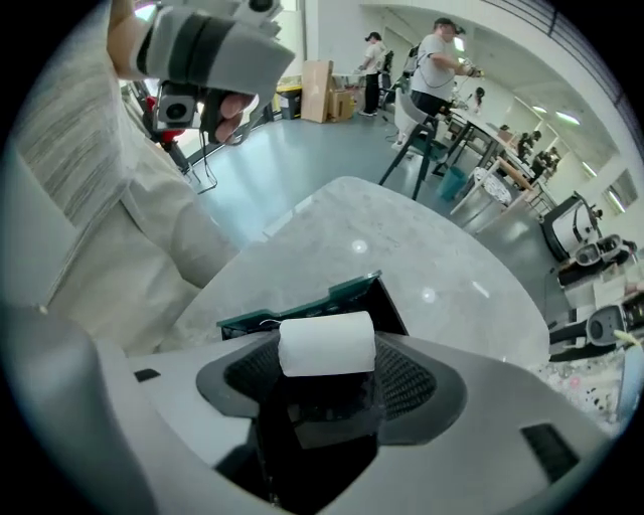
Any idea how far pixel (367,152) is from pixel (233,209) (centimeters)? 155.5
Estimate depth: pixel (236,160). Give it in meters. 1.543
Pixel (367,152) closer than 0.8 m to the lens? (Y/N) N.
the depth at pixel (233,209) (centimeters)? 117.1
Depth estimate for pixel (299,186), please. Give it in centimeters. 126.0
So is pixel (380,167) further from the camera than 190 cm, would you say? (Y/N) N.
